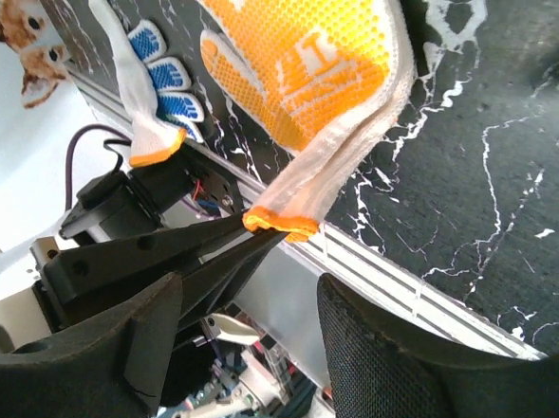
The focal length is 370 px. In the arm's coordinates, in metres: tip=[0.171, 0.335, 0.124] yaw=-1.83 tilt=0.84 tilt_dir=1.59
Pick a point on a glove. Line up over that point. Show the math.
Glove: at (324, 78)
Where the gripper would land: (412, 140)
Gap right in the picture ≈ -0.049 m
Gap up in the picture ≈ 0.016 m
Picture right, in the arm's axes = (cos(yaw), sin(yaw)) = (cos(-1.83), sin(-1.83)) = (-0.256, -0.967)
Picture up, in the arm's axes = (-sin(yaw), cos(yaw)) = (0.967, -0.256)
Move = gap right * picture right + gap up * picture up = -0.049 * (-0.256, -0.967) + 0.016 * (0.967, -0.256) = (0.028, 0.043) m
New position = tip + move = (0.171, 0.335) + (0.028, 0.043) = (0.199, 0.378) m
Length of the move = sqrt(0.028^2 + 0.043^2) = 0.051 m
Lined up already (within 0.02 m)? 0.051 >= 0.02, so no
